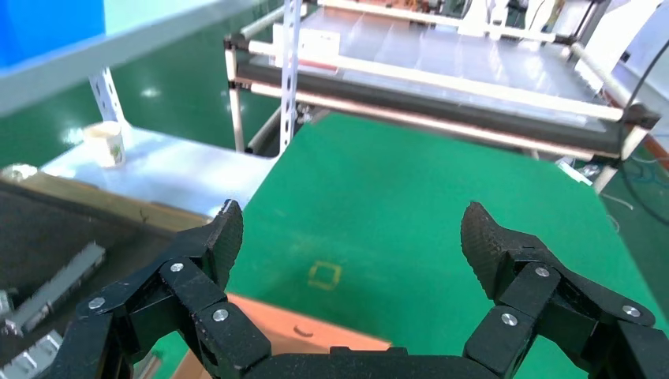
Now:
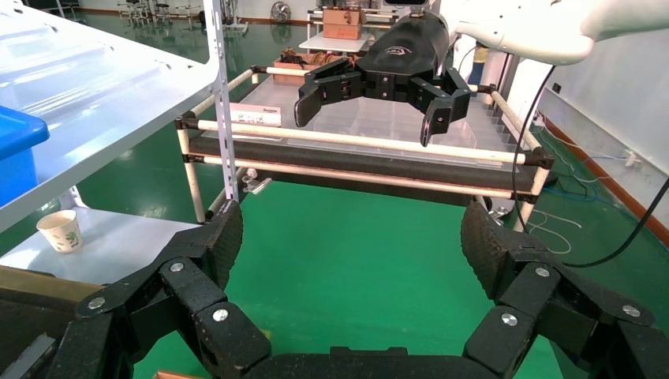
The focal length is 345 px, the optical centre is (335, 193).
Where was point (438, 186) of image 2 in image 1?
[509, 139]
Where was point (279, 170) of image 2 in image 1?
[333, 106]
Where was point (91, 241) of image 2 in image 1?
[133, 159]
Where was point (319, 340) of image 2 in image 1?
[396, 283]
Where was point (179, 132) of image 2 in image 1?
[227, 53]
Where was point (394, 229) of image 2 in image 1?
[471, 175]
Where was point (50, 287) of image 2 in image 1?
[96, 199]
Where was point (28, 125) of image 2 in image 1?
out of view
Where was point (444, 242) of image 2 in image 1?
[529, 194]
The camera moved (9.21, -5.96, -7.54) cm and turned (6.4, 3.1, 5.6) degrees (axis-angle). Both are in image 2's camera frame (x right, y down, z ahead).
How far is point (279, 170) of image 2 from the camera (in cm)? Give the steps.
Same point in image 1: (333, 106)
Lens distortion: small
Without the rotation = (333, 106) rotated by (-6.4, -3.1, -5.6) degrees = (308, 147)
Shift in x = 308 - 279 = 29 px
Pixels from centre = 308 - 335 = -27 px
Depth = (focal length * move right - pixels from centre * move ahead) / shift = (345 * 9.21 - (-27) * (-7.54)) / 29 = (3177.45 - 203.58) / 29 = 2973.87 / 29 = 102.5 cm
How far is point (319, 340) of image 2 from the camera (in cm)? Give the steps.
Same point in image 1: (396, 283)
Lens distortion: small
Without the rotation = (396, 283) rotated by (-6.4, -3.1, -5.6) degrees = (389, 319)
Shift in x = 389 - 319 = 70 px
Pixels from centre = 389 - 335 = 54 px
Depth = (focal length * move right - pixels from centre * move ahead) / shift = (345 * 9.21 - 54 * (-7.54)) / 70 = (3177.45 - (-407.16)) / 70 = 3584.61 / 70 = 51.2 cm
